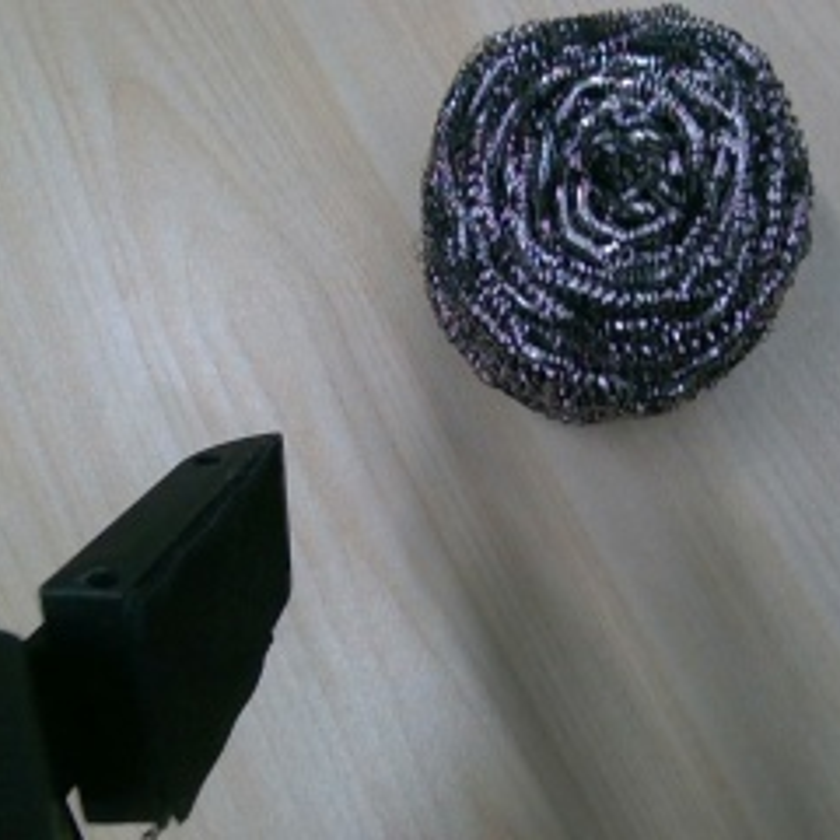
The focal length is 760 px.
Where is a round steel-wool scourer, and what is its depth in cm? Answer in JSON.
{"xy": [617, 176], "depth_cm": 10.2}
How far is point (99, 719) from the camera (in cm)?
6.3
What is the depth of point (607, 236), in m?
0.102
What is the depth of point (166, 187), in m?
0.149
